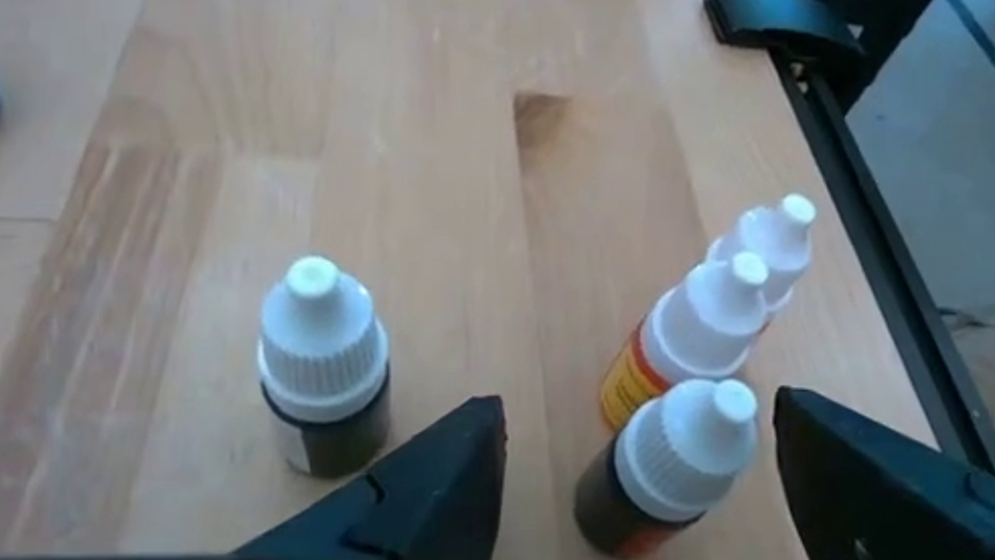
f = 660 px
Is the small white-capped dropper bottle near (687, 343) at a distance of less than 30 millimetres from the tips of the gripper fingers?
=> yep
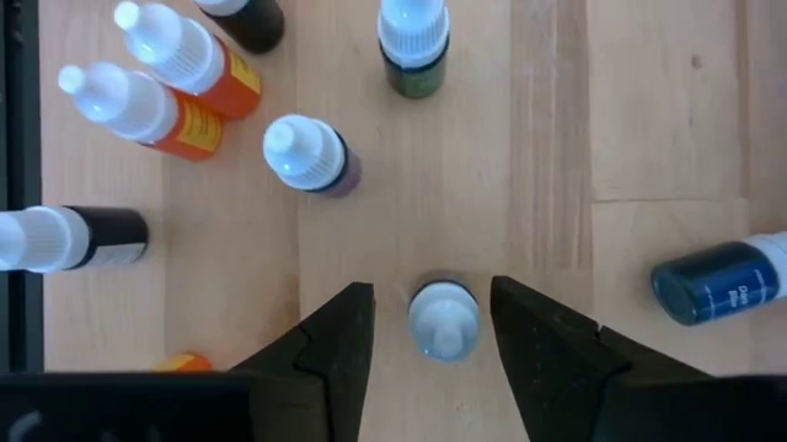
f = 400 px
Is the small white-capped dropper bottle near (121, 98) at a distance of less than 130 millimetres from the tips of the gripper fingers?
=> yep
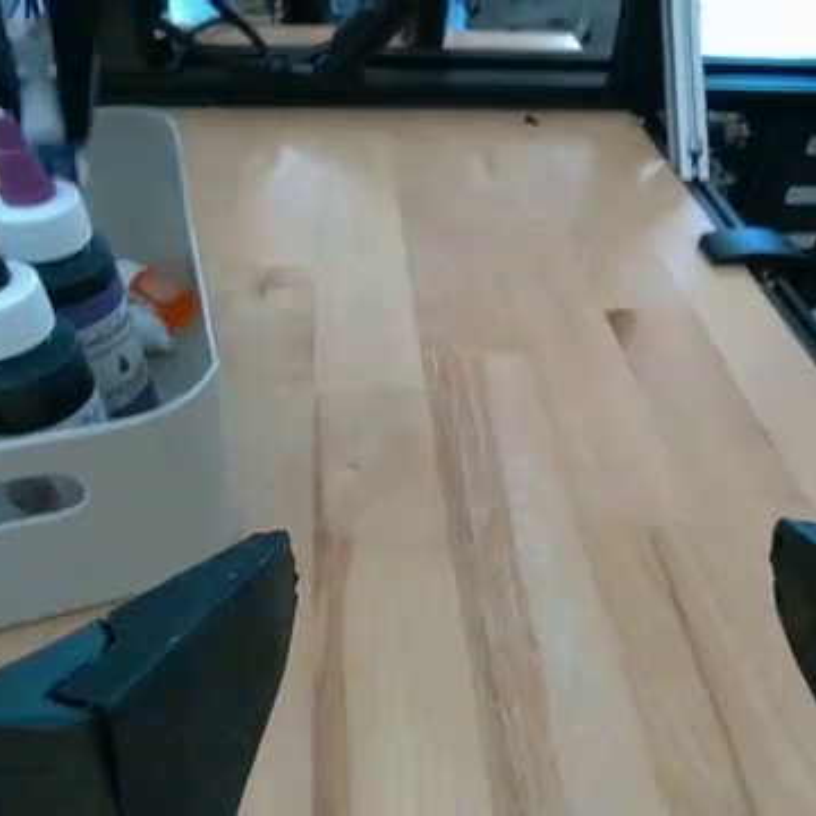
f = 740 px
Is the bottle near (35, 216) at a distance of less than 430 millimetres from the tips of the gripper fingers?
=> yep
